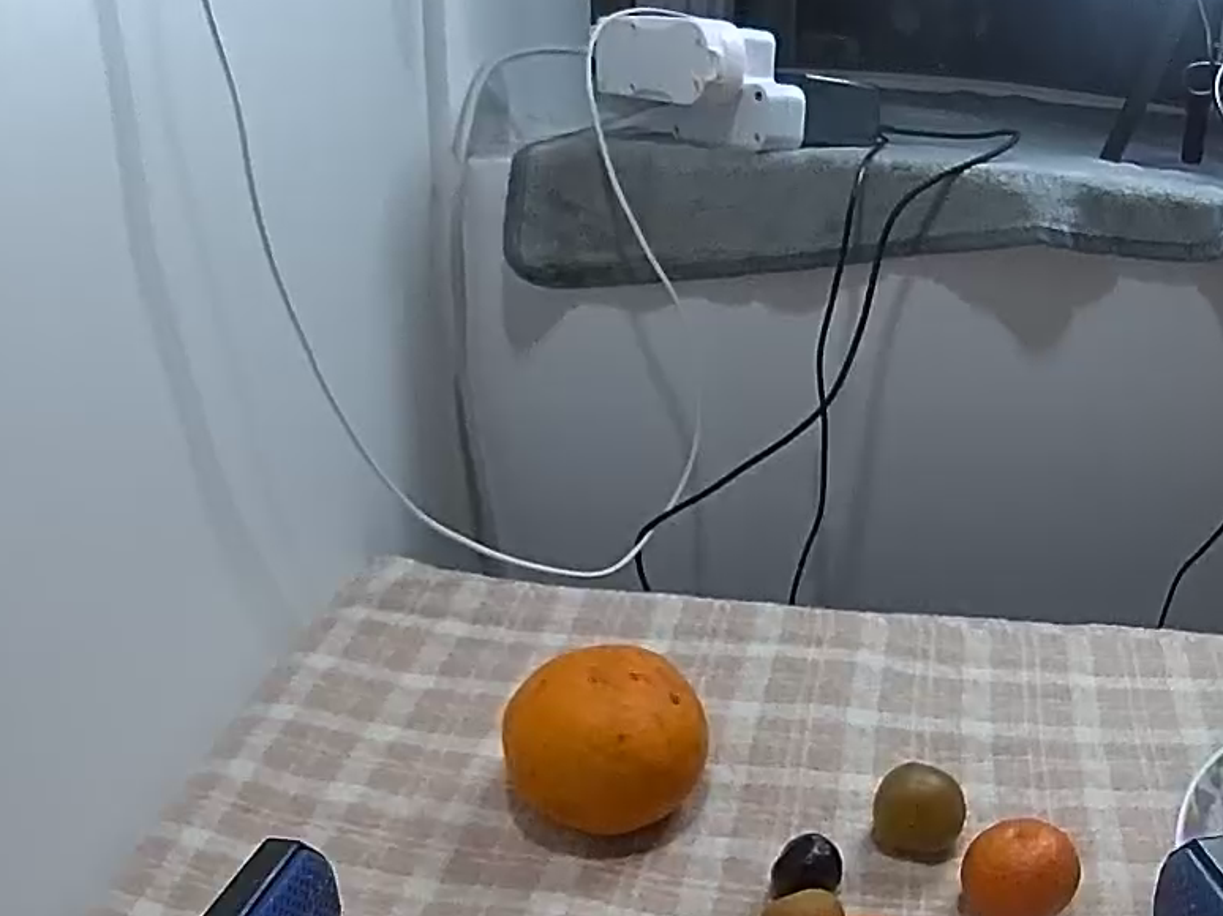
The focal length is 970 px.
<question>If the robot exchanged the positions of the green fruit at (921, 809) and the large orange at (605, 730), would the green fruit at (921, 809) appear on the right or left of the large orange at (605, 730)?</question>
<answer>left</answer>
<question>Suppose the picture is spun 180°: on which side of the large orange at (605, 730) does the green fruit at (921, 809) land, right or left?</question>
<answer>left</answer>
